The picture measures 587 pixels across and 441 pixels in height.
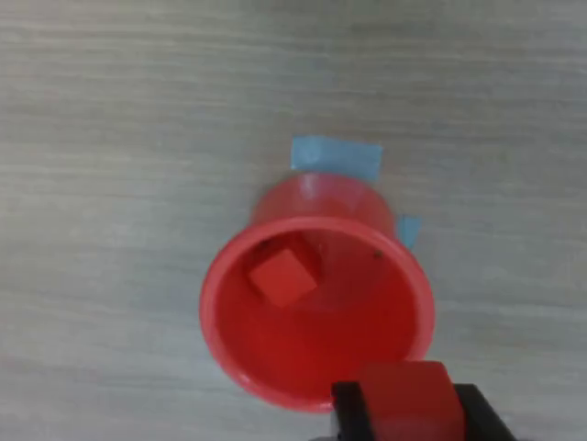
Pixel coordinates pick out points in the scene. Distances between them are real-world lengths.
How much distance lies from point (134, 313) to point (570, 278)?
237mm

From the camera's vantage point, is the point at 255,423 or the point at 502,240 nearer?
the point at 502,240

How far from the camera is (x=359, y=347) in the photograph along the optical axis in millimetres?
265

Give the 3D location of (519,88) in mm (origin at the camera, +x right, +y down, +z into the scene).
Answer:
(101, -60, 253)

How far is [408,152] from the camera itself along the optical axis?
10.63 inches

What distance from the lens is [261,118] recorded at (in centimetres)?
26.9

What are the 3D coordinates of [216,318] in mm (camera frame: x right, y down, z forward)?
(-31, 39, 230)

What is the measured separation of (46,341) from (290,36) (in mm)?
229

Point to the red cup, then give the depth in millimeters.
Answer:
(316, 310), 299 millimeters

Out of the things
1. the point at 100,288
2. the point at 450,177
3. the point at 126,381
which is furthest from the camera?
the point at 126,381

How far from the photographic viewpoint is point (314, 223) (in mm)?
209

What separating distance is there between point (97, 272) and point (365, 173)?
6.23 inches

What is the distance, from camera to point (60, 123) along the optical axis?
279mm

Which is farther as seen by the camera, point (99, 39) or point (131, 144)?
point (131, 144)

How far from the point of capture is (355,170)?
276 mm

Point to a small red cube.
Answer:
(404, 400)

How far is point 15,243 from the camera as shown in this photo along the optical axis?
311mm

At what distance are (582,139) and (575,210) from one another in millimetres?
36

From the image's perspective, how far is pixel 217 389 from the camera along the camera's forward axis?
0.342 metres
